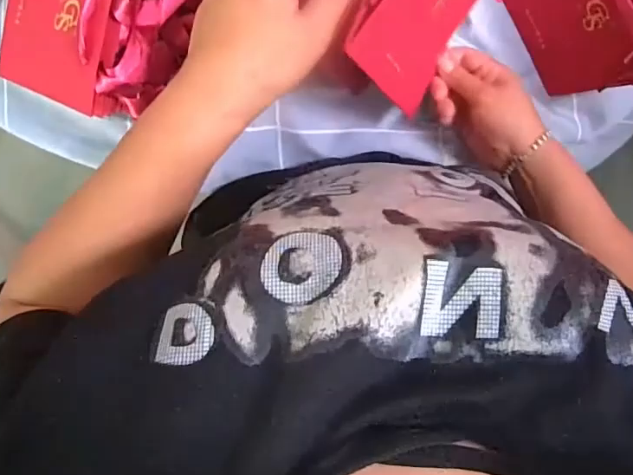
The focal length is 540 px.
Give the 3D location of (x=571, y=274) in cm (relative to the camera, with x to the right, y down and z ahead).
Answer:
(9.7, 1.7, 18.9)

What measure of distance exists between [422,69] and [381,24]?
9.8 cm

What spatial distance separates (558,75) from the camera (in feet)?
1.471

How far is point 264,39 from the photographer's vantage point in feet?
0.938

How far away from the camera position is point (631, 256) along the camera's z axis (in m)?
0.372

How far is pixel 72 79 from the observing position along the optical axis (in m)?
0.366

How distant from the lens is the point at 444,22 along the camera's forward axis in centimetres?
40.8

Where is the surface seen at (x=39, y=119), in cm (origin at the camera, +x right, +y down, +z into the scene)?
(-29.7, -11.5, 50.2)

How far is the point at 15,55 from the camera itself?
388 mm

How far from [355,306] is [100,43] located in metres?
0.283

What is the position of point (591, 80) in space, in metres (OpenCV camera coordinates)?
(0.248, -0.135, 0.419)

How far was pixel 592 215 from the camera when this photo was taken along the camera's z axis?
0.387m

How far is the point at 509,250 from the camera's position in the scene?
19.6cm

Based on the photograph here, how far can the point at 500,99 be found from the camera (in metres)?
0.413
